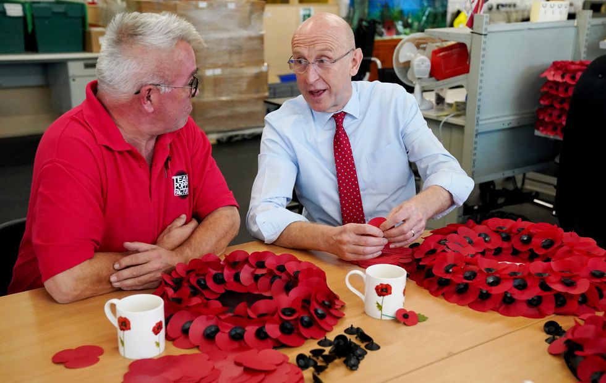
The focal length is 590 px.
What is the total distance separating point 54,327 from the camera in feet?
4.02

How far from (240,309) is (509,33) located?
2452 mm

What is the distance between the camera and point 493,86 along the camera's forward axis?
3113 millimetres

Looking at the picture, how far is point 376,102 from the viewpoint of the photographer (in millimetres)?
2055

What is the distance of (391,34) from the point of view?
7.64 m

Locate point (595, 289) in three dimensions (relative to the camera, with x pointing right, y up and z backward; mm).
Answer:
(637, -214, -1276)

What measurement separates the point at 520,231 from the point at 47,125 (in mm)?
5716

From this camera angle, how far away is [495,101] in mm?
3154

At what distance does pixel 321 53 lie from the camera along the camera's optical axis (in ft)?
6.30

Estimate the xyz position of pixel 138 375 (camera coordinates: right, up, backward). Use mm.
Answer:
(-288, -321, -1022)

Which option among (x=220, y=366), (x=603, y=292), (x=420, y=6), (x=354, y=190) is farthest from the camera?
(x=420, y=6)

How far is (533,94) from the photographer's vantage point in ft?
10.9

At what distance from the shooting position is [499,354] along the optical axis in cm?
112

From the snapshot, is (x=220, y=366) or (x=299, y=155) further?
(x=299, y=155)

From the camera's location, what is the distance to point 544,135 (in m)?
3.25

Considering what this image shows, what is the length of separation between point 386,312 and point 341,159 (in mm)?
810

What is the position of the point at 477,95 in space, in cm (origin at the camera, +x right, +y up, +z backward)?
(91, 50, -304)

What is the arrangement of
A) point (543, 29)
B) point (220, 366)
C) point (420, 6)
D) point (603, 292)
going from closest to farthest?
point (220, 366) < point (603, 292) < point (543, 29) < point (420, 6)

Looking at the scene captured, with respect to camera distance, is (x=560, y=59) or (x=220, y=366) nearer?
(x=220, y=366)

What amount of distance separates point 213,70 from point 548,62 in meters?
3.49

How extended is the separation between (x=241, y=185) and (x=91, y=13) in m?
2.71

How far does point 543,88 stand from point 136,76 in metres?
2.43

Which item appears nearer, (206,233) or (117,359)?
(117,359)
